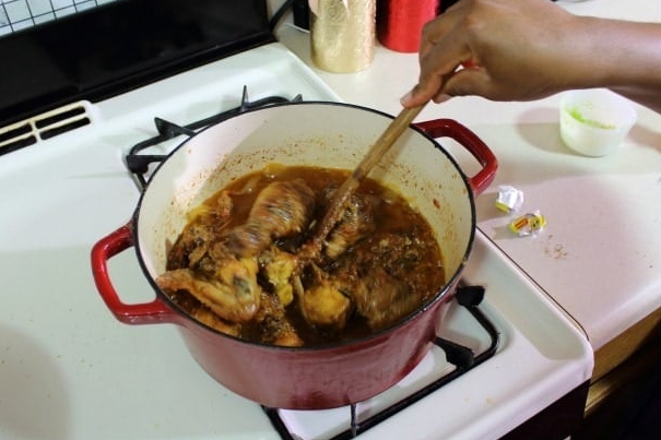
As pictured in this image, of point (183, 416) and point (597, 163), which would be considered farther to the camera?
point (597, 163)

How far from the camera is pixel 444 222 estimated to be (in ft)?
2.59

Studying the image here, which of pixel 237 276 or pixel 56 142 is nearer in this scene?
pixel 237 276

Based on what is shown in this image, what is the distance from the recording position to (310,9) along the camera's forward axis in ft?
3.38

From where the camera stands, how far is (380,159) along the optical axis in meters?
0.78

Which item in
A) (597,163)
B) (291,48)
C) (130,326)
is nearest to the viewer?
(130,326)

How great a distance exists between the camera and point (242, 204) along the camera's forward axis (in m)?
0.85

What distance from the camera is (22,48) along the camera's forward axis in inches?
36.5

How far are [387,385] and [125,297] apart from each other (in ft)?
1.11

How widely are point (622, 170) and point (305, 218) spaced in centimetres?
46

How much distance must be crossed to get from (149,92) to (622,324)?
2.50ft

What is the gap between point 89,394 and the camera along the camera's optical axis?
2.30 feet

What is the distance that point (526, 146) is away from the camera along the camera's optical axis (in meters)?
0.95

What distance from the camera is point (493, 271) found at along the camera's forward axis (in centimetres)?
79

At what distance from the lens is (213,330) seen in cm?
56

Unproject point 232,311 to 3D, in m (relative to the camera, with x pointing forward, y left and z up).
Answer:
(0.66, 0.10, -0.09)

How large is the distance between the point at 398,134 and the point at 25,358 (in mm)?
490

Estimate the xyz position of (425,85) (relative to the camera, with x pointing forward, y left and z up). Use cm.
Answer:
(72, -10, 15)

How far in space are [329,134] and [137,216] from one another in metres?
0.30

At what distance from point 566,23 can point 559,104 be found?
0.37 meters

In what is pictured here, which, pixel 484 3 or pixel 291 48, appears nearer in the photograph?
pixel 484 3

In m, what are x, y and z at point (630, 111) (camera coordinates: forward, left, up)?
(0.95, -0.44, 0.16)

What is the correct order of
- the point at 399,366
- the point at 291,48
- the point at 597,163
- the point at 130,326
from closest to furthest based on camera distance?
the point at 399,366
the point at 130,326
the point at 597,163
the point at 291,48
